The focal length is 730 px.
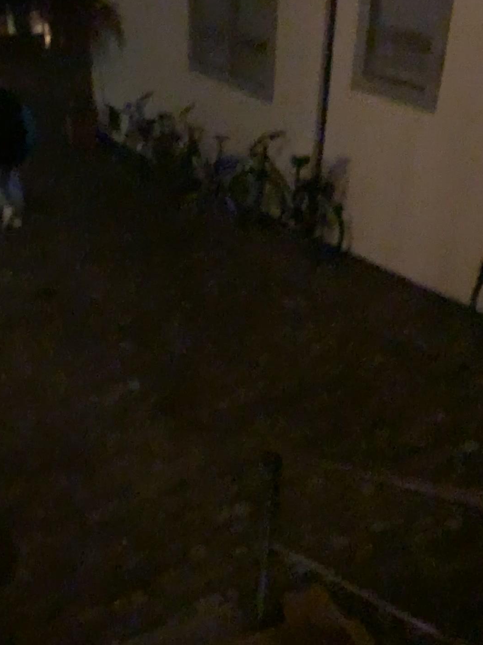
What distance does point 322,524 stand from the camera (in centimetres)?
368

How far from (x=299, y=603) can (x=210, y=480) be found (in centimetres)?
120

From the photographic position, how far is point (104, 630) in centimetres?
304

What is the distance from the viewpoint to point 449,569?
336 centimetres

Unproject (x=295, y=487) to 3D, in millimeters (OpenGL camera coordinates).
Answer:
(295, -894, -3950)

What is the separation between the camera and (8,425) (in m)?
4.45

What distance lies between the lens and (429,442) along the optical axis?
14.0 feet

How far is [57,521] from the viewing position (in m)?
3.70

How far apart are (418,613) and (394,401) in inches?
67.5

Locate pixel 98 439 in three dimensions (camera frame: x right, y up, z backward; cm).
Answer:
(-86, -70, -436)

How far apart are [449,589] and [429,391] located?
1.72m

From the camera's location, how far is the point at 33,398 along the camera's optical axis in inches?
186

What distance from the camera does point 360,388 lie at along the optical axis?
4.87 m

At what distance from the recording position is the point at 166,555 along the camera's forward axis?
350 centimetres

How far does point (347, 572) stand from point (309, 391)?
1.60 metres

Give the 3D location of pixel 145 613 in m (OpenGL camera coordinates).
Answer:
(-0.42, -1.26, -3.12)
